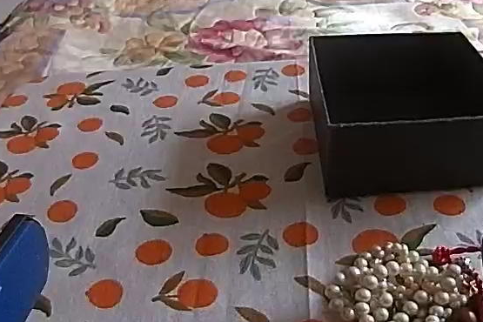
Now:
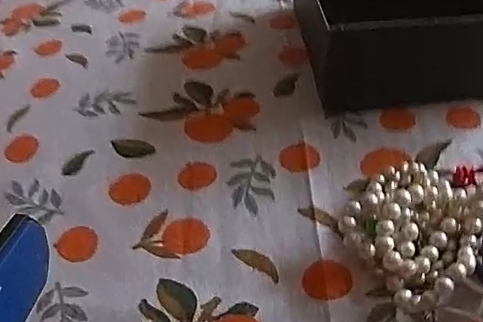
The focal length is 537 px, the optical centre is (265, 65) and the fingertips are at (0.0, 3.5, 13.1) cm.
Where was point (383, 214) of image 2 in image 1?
[363, 284]
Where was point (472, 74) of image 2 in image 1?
[459, 166]
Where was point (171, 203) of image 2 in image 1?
[187, 265]
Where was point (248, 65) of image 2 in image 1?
[264, 152]
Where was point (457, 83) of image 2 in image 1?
[445, 174]
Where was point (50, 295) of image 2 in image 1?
out of view
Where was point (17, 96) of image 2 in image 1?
[60, 165]
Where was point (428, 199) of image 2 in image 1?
[405, 274]
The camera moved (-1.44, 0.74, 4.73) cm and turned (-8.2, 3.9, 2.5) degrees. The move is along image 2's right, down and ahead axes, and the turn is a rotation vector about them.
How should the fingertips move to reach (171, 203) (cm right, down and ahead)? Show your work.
Same point in image 1: (187, 265)
Lens distortion: too large to triangulate
Estimated depth ≈ 24.9 cm
Right of the camera ≈ -4.5 cm
Down from the camera ≈ 6.6 cm
From the fingertips = (right, down, depth) - fingertips = (-4.5, 6.6, 24.9) - (0.0, 3.5, 13.1) = (-4.5, 3.1, 11.8) cm
Would the fingertips close on that exact spot? no
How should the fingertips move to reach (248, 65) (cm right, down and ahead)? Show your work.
Same point in image 1: (264, 152)
Lens distortion: small
Without the rotation = (264, 152) rotated by (8.2, -3.9, -2.5) degrees = (230, 75)
Parallax in x = 230 - 248 = -18 px
Pixels from centre = 230 - 265 = -35 px
Depth = (focal length · move right - pixels from centre · move ahead) / parallax = (537 · (-1.44) - (-35) · 4.73) / (-18) = (-773.28 - (-165.55)) / (-18) = -607.73 / (-18) = 33.8 cm
Right of the camera = (x - centre x) · depth / focal length = (248 - 265) · 33.8 / 537 = -1.1 cm
Down from the camera = (y - centre y) · depth / focal length = (65 - 65) · 33.8 / 537 = 0.0 cm
From the fingertips = (right, down, depth) - fingertips = (-1.1, 0.0, 33.8) - (0.0, 3.5, 13.1) = (-1.1, -3.5, 20.7) cm
Would the fingertips close on that exact spot? no
